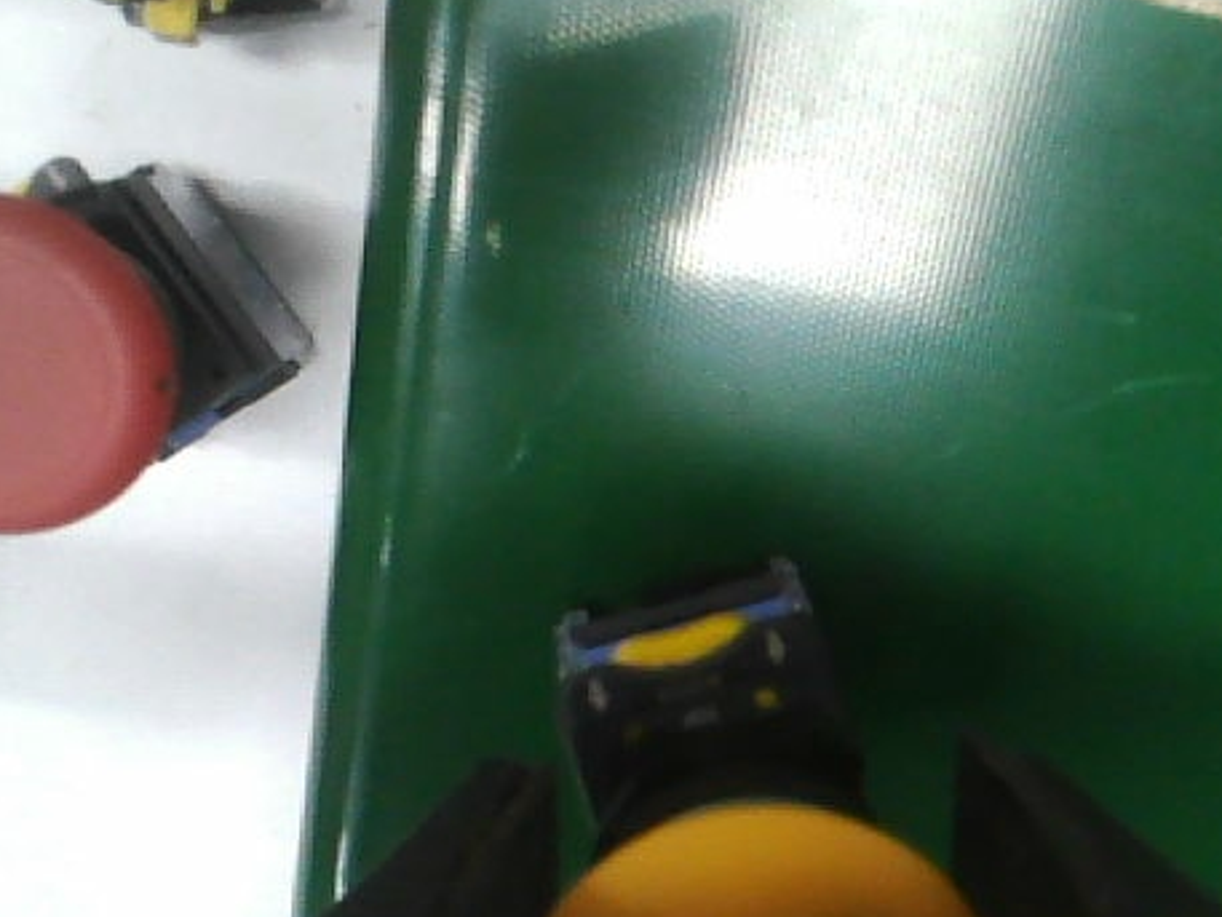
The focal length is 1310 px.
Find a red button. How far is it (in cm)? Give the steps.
Pixel: (33, 338)
Edge pixels: (34, 201), (34, 528)
Span in pixels = 528 - 201 = 327 px
Physical span ≈ 3.6 cm
Depth = focal length * physical span / span in pixels = 1310 * 3.6 / 327 = 14.4 cm
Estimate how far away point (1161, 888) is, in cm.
9.5
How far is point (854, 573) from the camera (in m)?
0.169
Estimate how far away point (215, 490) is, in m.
0.225
